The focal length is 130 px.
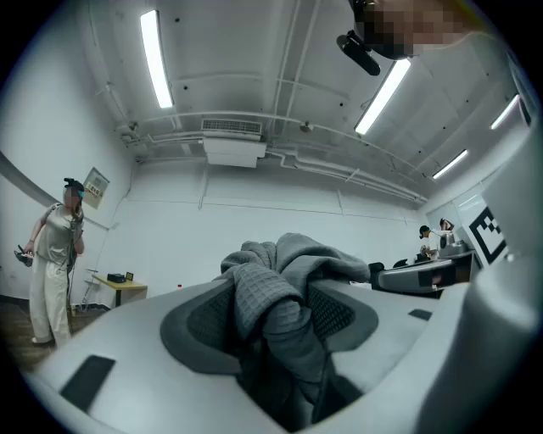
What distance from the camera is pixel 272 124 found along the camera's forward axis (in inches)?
75.18

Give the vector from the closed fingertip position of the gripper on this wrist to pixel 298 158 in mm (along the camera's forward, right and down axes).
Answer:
(1901, 449, -1024)

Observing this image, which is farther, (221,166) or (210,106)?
(221,166)

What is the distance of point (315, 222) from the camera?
7.497ft

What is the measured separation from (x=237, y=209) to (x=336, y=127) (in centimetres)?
264.9

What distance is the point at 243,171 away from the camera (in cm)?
248.7

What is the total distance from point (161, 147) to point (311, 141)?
10.125 ft

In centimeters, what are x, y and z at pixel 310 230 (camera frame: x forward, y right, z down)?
(220.8, 71.1, 26.7)

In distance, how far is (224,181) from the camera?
91.77 inches

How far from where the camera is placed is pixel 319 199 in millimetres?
2530

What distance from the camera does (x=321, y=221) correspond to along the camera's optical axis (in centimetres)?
231.6

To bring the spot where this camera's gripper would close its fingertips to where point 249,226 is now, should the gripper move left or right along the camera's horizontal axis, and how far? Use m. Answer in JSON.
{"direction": "left", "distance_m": 0.349}

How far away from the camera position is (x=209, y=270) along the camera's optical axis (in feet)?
5.59

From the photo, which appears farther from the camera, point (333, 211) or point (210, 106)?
point (333, 211)

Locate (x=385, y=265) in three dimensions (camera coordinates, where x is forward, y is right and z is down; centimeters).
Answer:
(219.8, 256.4, 111.5)

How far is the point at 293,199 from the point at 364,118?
1.78 meters

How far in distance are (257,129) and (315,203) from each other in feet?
5.56

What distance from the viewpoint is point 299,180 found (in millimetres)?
2645

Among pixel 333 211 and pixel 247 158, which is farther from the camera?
pixel 333 211

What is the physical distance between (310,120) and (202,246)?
306.6cm

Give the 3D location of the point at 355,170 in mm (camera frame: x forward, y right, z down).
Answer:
(2137, 1639, -874)

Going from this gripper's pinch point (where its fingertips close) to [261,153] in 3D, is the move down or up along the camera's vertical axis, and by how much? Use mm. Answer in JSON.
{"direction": "up", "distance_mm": 1105}

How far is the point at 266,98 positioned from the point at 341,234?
2.75 meters

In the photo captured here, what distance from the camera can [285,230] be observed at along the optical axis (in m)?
2.14

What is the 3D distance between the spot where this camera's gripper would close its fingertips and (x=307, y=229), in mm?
2201
